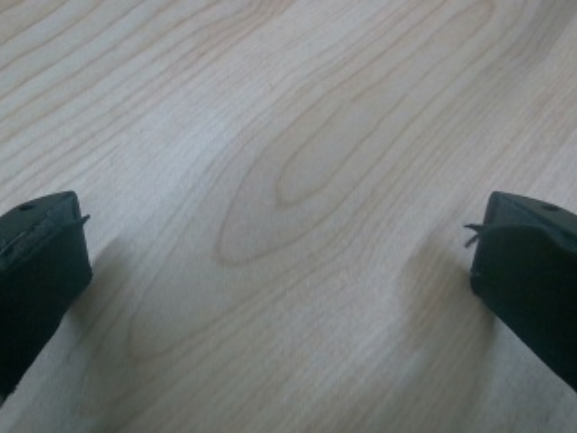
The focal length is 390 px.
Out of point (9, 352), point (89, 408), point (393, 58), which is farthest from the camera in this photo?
point (393, 58)

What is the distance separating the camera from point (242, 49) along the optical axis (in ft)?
0.400

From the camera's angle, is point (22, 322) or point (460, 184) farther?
point (460, 184)

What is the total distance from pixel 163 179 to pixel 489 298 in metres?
0.084

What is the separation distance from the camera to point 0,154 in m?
0.102

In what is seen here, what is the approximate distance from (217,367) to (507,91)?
0.378 feet

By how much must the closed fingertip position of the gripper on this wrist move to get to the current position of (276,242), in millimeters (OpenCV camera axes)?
(-3, 5, -12)

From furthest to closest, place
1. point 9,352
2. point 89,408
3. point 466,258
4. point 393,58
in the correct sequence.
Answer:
point 393,58 → point 466,258 → point 89,408 → point 9,352

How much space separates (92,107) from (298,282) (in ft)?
0.256

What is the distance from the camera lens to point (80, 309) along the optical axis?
0.292ft

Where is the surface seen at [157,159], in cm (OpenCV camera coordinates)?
(-3.6, -1.6, 10.5)

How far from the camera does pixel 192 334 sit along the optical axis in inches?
3.52

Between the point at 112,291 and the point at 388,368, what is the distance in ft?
0.220

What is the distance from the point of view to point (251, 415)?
84 mm

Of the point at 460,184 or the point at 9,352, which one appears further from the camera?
the point at 460,184

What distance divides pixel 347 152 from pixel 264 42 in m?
0.046

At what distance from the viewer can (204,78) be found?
117 mm

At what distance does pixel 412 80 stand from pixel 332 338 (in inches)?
3.18

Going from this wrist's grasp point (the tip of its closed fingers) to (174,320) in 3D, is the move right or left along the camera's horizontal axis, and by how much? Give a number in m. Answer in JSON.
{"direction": "left", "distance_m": 0.027}

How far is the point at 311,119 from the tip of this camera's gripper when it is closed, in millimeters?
31

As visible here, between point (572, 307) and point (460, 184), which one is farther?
point (460, 184)

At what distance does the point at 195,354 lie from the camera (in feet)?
0.289

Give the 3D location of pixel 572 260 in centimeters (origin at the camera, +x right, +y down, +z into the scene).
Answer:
(4.6, 0.7, 6.7)

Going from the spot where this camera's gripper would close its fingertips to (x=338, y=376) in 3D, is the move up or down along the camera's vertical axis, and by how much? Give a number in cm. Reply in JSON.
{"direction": "down", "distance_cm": 3.4}

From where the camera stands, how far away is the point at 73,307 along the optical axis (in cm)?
8.9

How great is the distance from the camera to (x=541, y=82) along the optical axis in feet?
0.416

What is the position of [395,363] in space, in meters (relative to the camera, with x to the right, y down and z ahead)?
(0.024, 0.033, 0.091)
